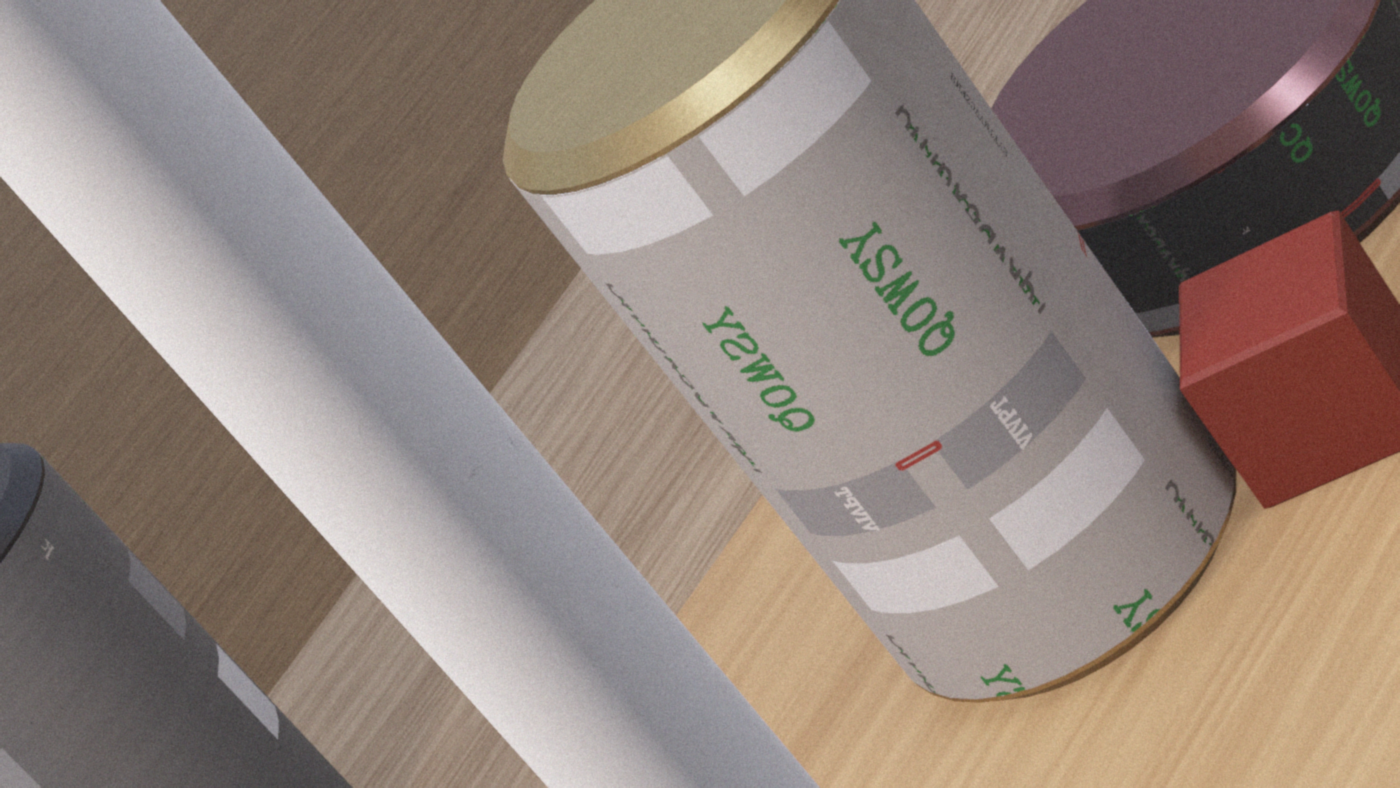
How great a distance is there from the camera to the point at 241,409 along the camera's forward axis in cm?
22.4

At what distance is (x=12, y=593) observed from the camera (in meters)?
0.574

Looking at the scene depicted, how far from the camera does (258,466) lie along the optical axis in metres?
2.501

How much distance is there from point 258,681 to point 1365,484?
1771mm

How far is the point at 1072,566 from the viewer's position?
19.22 inches

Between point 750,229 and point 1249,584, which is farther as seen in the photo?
point 1249,584

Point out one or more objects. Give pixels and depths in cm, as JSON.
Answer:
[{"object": "block", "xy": [1294, 359], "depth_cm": 48.9}]

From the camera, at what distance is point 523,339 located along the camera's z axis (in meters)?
2.377

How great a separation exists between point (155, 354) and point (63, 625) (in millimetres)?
2293

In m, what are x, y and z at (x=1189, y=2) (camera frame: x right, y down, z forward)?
(0.090, -0.072, 0.578)

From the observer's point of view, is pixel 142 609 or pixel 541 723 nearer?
pixel 541 723

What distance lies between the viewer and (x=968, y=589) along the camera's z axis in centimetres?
49.0

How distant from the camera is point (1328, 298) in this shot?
487 mm

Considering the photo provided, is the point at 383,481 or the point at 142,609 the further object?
the point at 142,609

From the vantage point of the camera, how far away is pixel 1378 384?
1.607 feet

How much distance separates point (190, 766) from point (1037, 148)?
0.650 ft

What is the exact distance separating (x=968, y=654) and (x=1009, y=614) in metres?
0.012

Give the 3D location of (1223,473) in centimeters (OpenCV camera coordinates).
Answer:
(8.5, 1.3, 50.7)
